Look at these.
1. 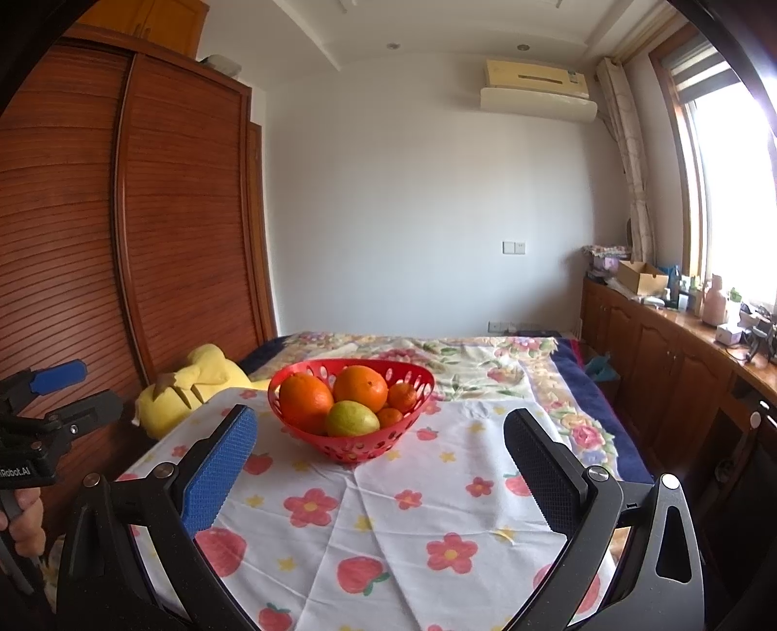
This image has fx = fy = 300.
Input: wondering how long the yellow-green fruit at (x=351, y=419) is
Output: Measured end to end, the yellow-green fruit at (x=351, y=419) is approximately 6.2 cm.
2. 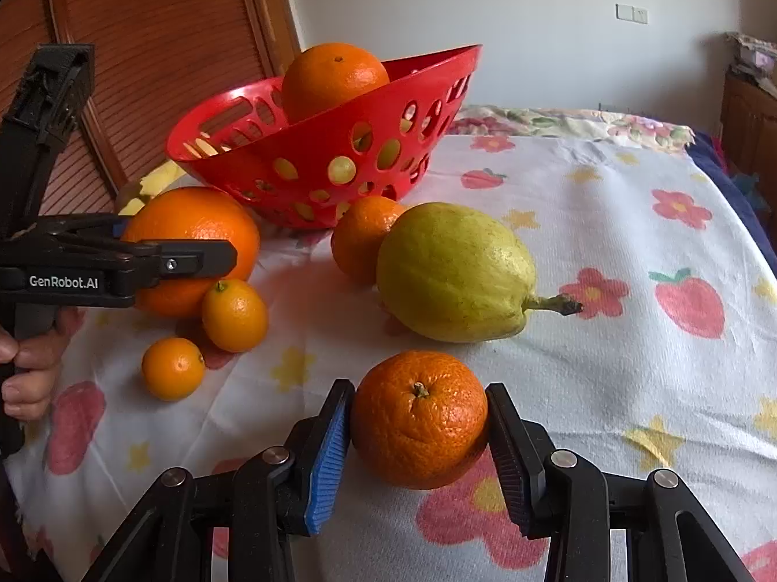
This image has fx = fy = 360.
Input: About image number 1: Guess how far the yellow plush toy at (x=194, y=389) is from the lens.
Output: In camera coordinates, the yellow plush toy at (x=194, y=389) has a depth of 71.4 cm.
